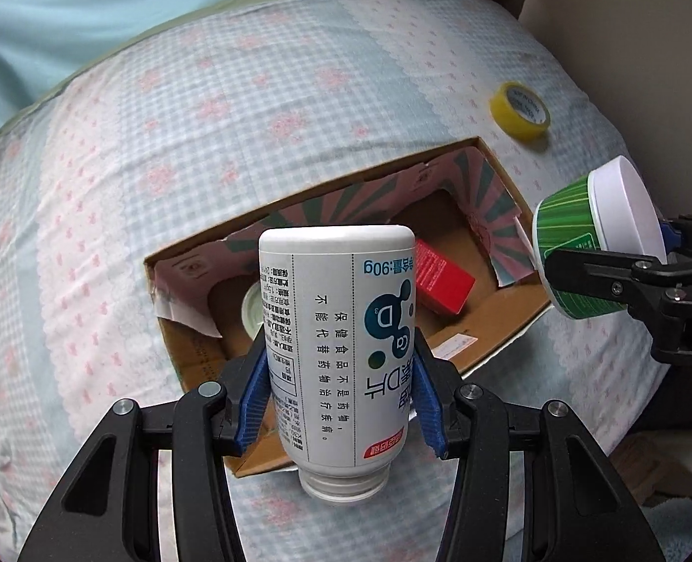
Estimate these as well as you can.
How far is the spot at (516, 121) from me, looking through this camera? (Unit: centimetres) The distance from the camera to the spot at (516, 121) is 34.8 centimetres.
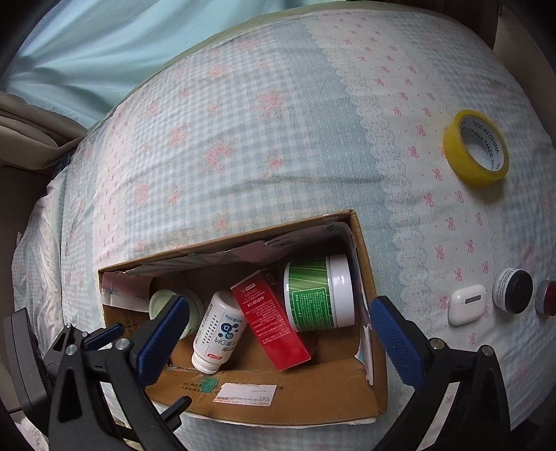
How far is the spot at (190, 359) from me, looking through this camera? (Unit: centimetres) The distance from the camera to the spot at (190, 359) is 26.6 centimetres.
